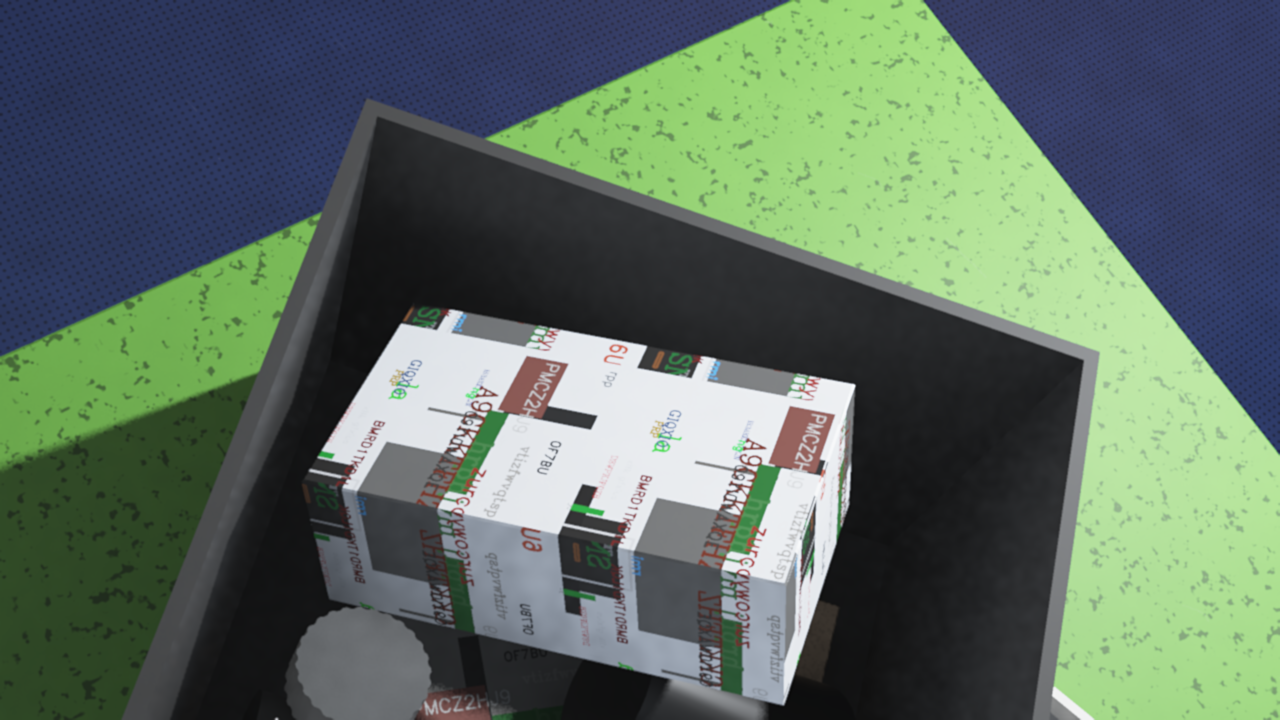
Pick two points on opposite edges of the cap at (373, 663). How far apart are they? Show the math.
Physical size ≈ 5.1 cm
Edges: (289, 663), (427, 663)
Size in pixels = 427 - 289 = 138 px
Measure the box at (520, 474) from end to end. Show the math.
Physical size ≈ 18.9 cm
Edges: (333, 431), (833, 548)
Size in pixels = sqrt((833 - 333)^2 + (548 - 431)^2) = 514 px
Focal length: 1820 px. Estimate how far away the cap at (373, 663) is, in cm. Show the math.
Depth = focal length * physical size / size in pixels = 1820 * 5.1 / 138 = 67.3 cm
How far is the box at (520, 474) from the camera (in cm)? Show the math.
Depth = focal length * physical size / size in pixels = 1820 * 18.9 / 514 = 66.9 cm
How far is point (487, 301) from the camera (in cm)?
78.4
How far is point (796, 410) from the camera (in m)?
0.662
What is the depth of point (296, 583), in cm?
82.2
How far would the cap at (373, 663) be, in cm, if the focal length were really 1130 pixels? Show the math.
Depth = focal length * physical size / size in pixels = 1130 * 5.1 / 138 = 41.8 cm
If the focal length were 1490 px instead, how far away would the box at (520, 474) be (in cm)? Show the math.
Depth = focal length * physical size / size in pixels = 1490 * 18.9 / 514 = 54.8 cm
